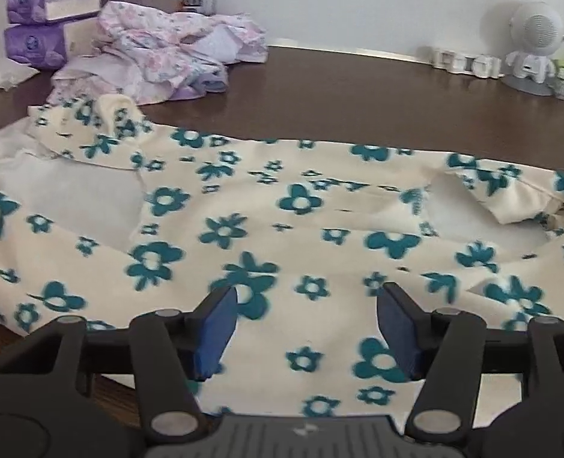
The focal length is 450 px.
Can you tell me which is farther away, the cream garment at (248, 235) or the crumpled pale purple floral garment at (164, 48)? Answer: the crumpled pale purple floral garment
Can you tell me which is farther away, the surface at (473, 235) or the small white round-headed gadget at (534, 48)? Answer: the small white round-headed gadget at (534, 48)
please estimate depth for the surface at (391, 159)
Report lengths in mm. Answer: approximately 314 mm
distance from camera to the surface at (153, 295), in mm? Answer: approximately 217 mm
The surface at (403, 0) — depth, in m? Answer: approximately 0.611 m
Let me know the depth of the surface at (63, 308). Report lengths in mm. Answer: approximately 193 mm
